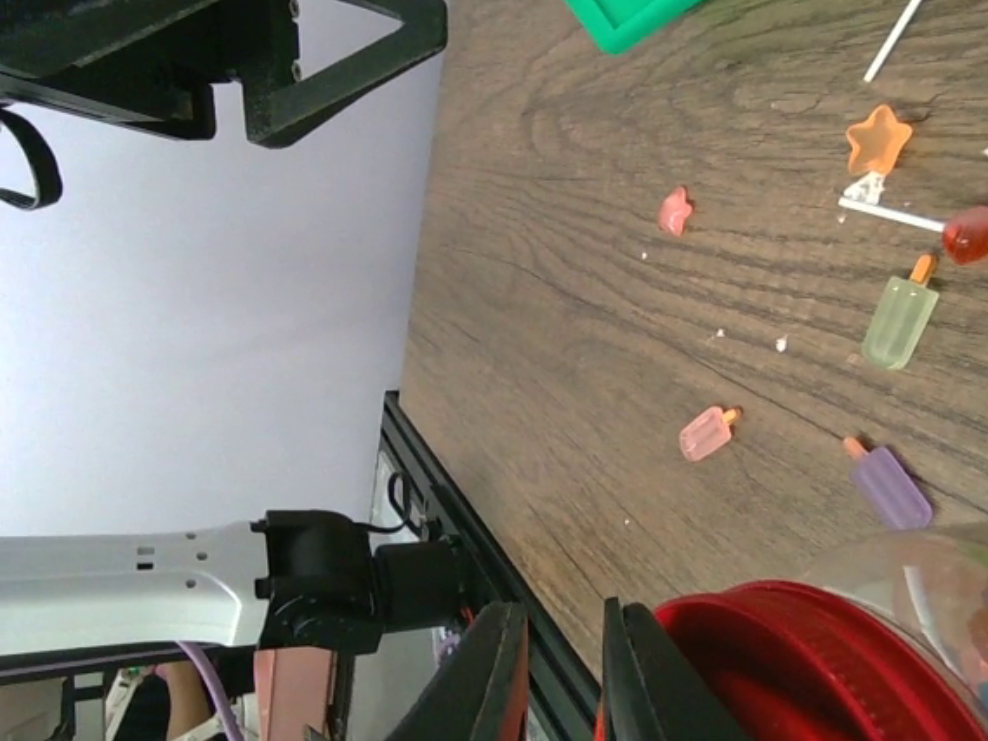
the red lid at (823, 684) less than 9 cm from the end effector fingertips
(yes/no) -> yes
